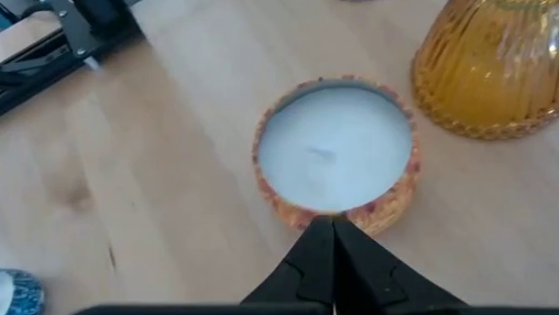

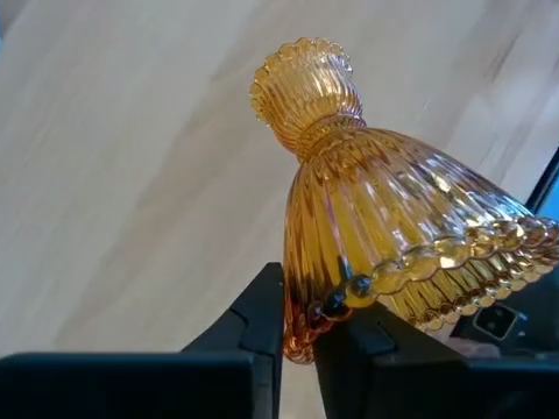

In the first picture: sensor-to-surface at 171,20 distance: 24.5 centimeters
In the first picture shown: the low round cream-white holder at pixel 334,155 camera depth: 12.7 centimeters
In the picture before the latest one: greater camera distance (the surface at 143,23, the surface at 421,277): The surface at 143,23
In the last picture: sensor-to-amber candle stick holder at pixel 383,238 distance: 7.8 centimeters
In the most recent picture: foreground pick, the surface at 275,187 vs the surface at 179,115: The surface at 179,115
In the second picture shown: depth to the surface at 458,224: 7.7 centimeters
